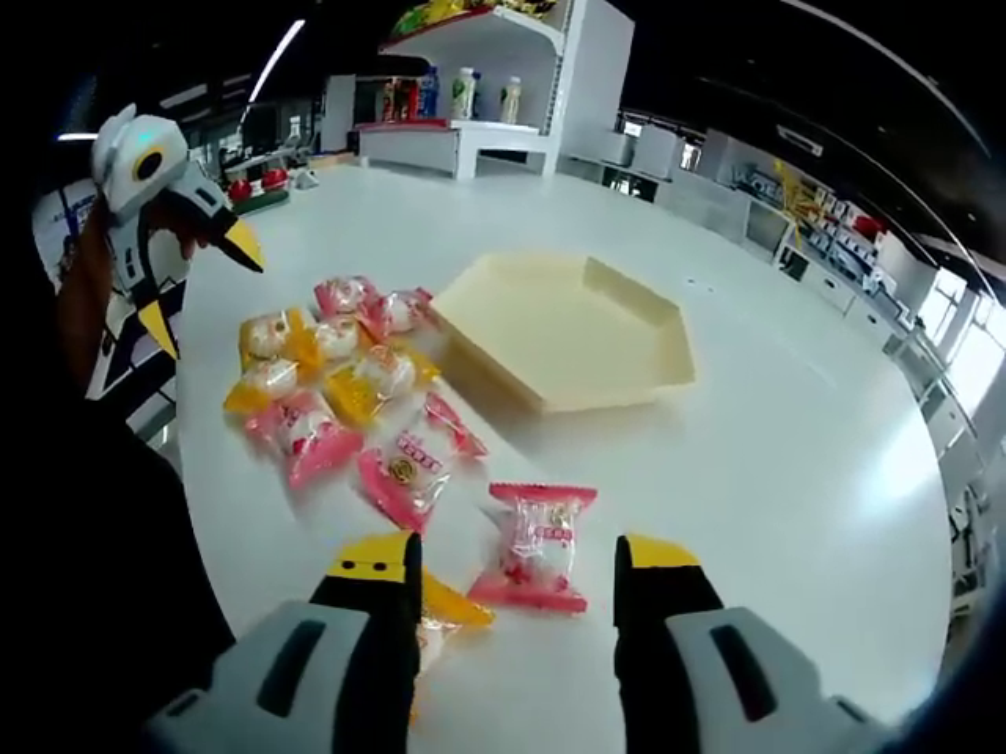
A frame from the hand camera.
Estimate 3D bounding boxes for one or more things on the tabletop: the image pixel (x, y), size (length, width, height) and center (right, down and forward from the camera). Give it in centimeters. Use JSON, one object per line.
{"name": "pink candy packet", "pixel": [404, 478], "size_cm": [5.9, 4.4, 2.4], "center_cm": [-4.3, 4.5, 15.9]}
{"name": "pink candy packet", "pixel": [301, 428], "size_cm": [6.2, 5.2, 2.5], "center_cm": [-11.4, 3.4, 16.0]}

